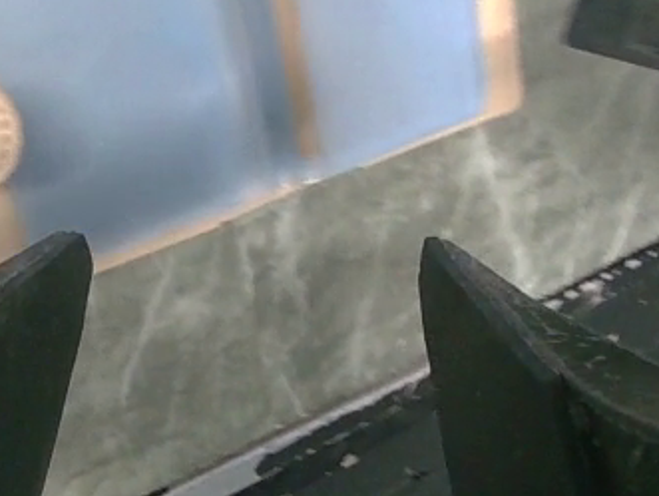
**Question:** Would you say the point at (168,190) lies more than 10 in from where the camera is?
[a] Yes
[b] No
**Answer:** [b]

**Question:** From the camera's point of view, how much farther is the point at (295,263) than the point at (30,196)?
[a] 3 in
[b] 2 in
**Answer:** [b]

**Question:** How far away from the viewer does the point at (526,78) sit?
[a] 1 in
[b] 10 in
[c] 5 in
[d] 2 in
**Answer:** [b]

